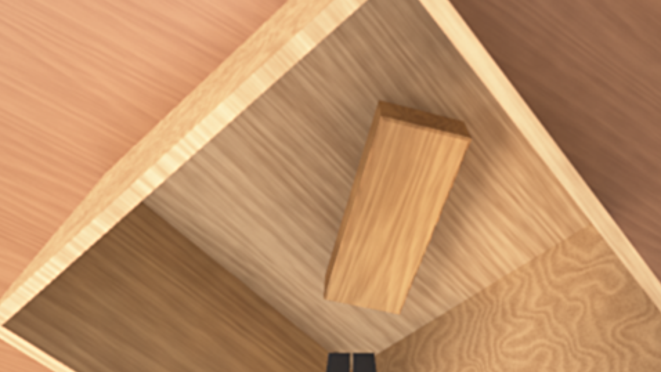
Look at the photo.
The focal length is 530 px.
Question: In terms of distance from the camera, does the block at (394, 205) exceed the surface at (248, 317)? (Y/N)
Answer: N

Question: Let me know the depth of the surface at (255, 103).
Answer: 19.6 cm

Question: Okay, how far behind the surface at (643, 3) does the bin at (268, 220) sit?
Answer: 4.4 cm

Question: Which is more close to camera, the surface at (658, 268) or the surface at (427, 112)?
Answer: The surface at (427, 112)

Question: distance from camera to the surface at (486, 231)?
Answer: 22.0 cm

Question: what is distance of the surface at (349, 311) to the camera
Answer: 24.4 cm

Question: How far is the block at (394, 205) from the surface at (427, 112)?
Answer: 3.6 cm

